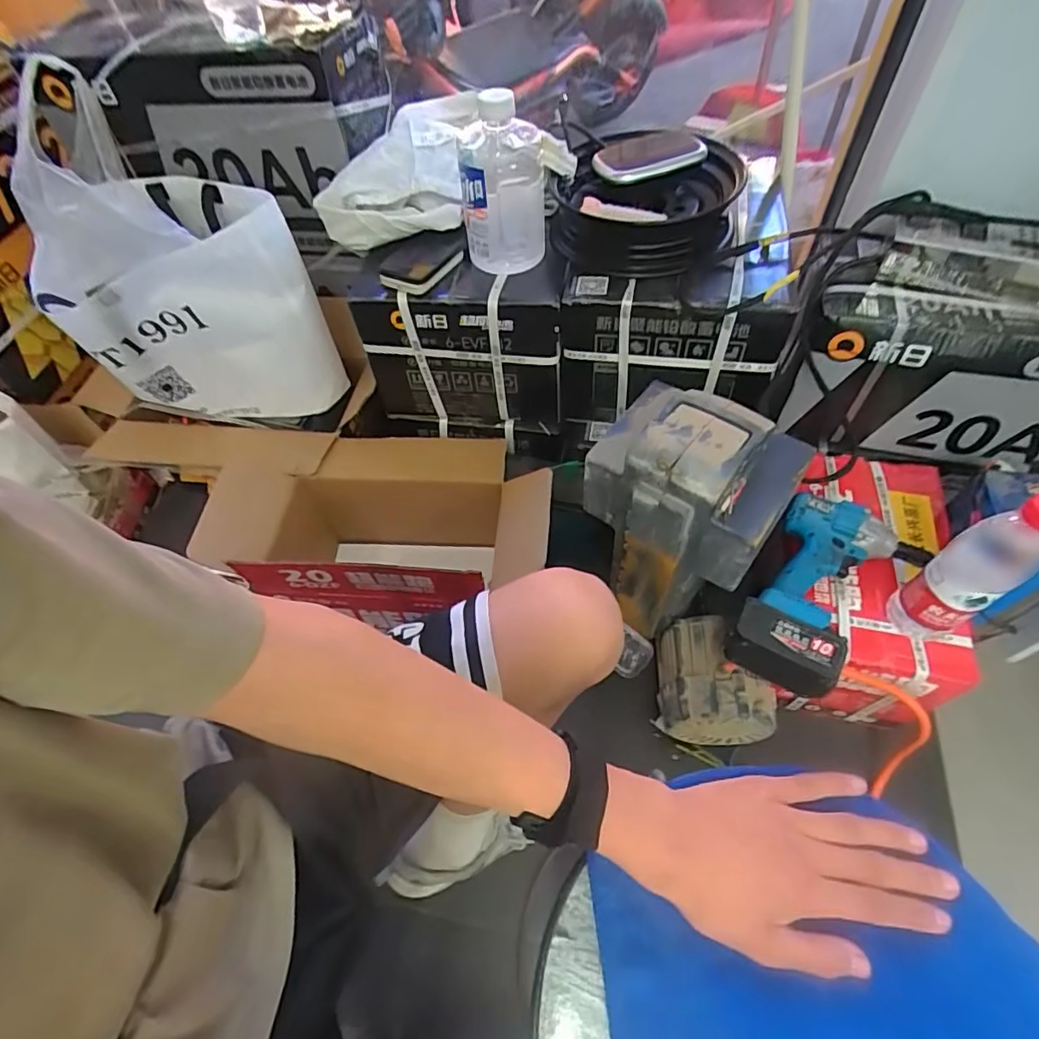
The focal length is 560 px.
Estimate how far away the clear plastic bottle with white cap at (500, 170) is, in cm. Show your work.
Edge pixels: (494, 88), (511, 275)
True span ≈ 22.2 cm
Span in the image = sqrt((511 - 494)^2 + (275 - 88)^2) = 188 px
Distance from the camera = focal length * true span / span in the image = 560 * 22.2 / 188 = 66.1 cm
